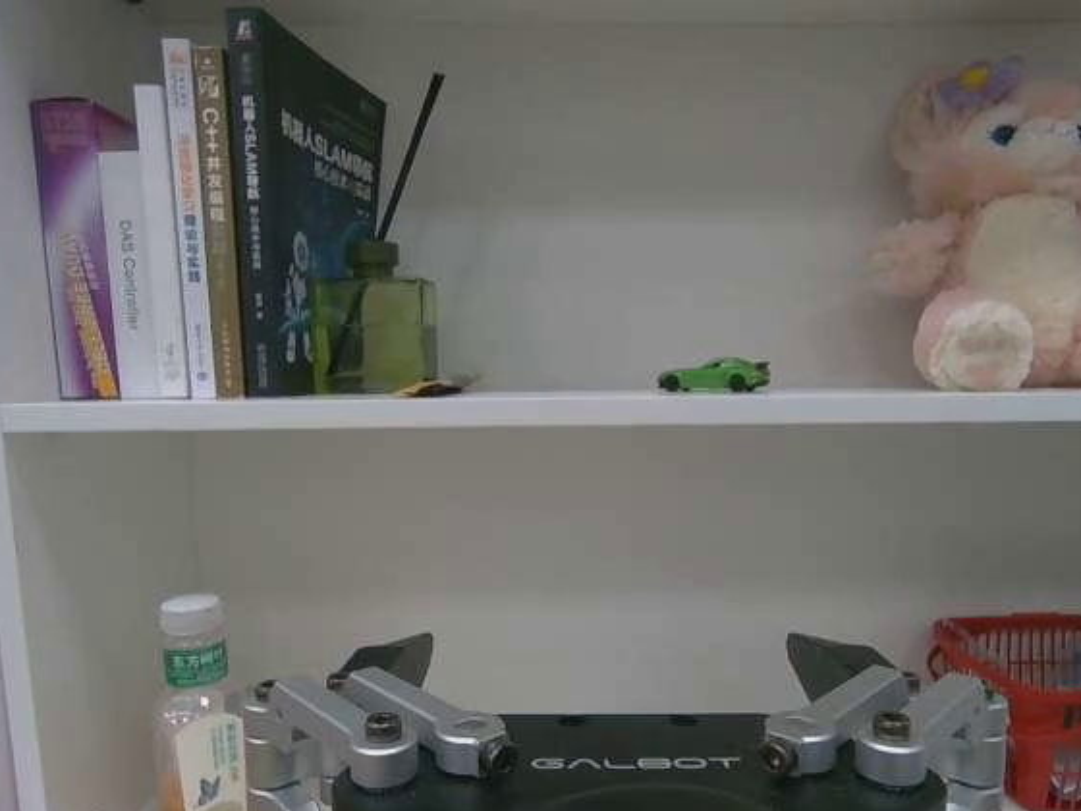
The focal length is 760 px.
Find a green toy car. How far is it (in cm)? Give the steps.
Position in the image: (715, 377)
Endpoints: (659, 375), (771, 375)
Size in pixels = 771 - 659 = 112 px
Real size ~ 8.1 cm
Depth = focal length * real size / size in pixels = 760 * 8.1 / 112 = 55.0 cm
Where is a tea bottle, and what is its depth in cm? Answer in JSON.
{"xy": [205, 767], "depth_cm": 52.3}
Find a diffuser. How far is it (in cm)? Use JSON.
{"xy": [373, 319], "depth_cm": 58.4}
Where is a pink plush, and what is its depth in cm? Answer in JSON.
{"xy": [1024, 240], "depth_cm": 58.2}
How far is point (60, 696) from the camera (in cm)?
53.5
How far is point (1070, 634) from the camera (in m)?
0.749
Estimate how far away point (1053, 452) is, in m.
0.734
